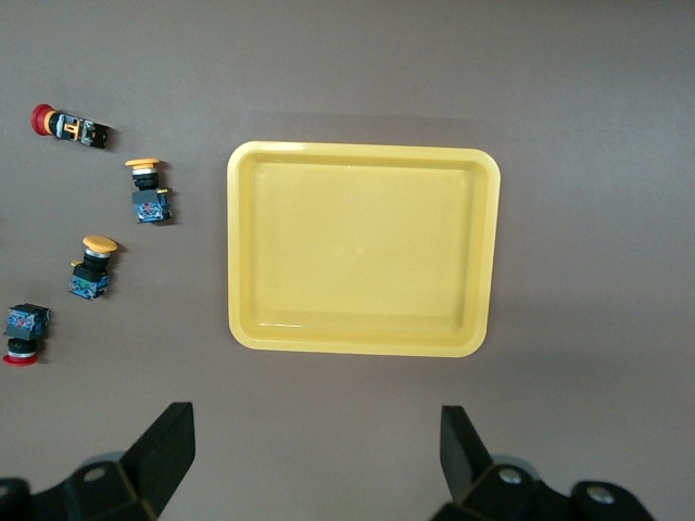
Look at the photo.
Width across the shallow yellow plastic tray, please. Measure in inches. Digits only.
13.0
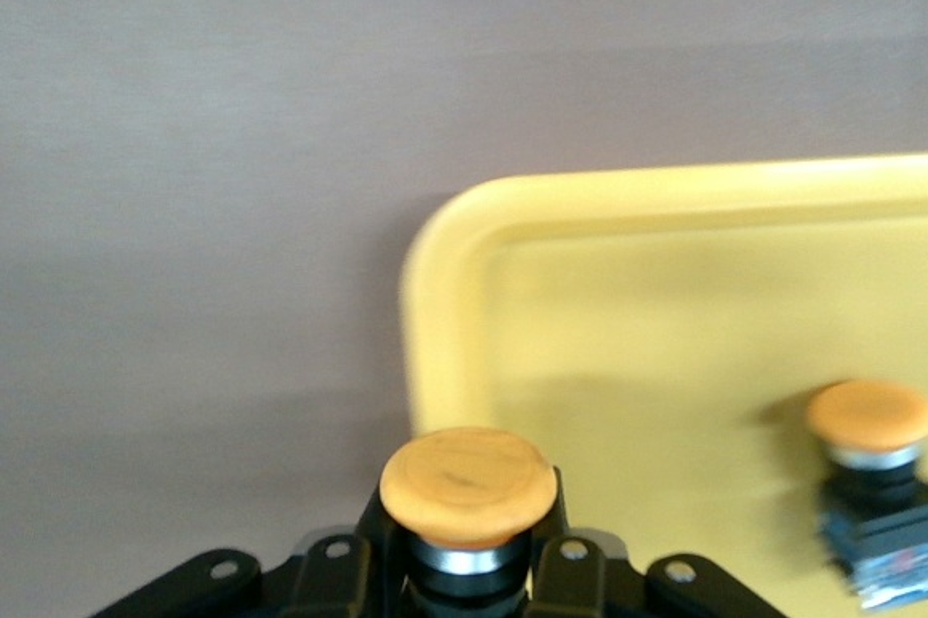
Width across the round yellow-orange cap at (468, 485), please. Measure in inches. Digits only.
1.5
